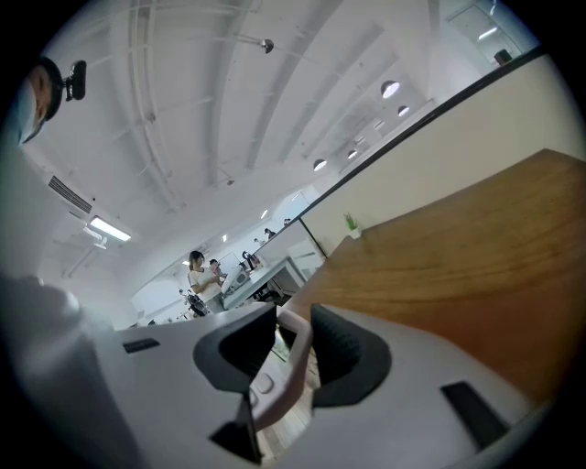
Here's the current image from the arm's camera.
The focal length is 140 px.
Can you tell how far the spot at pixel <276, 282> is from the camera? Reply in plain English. The spot at pixel <276, 282> sits about 2.52m away.
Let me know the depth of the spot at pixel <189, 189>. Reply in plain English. It's roughly 3.31m from the lens.
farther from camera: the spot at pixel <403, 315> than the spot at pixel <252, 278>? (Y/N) N
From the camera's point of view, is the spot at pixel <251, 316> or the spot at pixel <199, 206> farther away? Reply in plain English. Farther: the spot at pixel <199, 206>
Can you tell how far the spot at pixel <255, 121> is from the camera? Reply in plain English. Depth: 2.74m.
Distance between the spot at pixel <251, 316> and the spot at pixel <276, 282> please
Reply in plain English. It's about 2.61m.
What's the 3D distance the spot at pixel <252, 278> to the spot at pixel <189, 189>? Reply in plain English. The distance is about 3.47m.
